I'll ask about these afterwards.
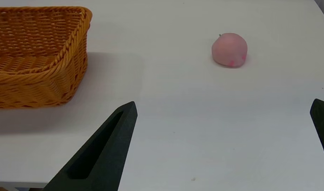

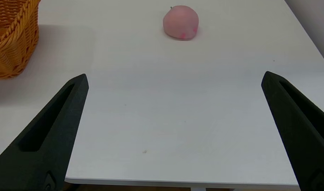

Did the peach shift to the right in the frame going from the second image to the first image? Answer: Yes
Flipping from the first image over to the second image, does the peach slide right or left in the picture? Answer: Left
